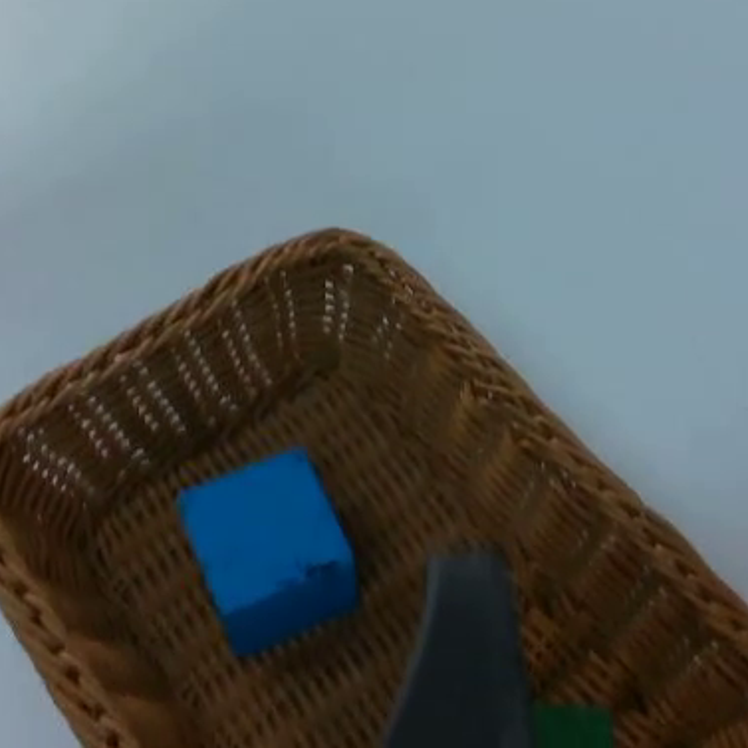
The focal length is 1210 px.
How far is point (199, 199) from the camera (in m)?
0.584
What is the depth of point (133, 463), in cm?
48.7
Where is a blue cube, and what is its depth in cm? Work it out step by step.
Location: (266, 538)
Opposite edges: (239, 471), (303, 629)
Span in the image = sqrt((303 - 239)**2 + (629 - 471)**2) = 170 px
Actual span ~ 6.4 cm
Distance = focal length * actual span / span in the image = 1210 * 6.4 / 170 = 45.6 cm
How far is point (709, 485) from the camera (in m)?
0.492
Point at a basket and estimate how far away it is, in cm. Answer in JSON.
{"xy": [320, 346], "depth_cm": 50.9}
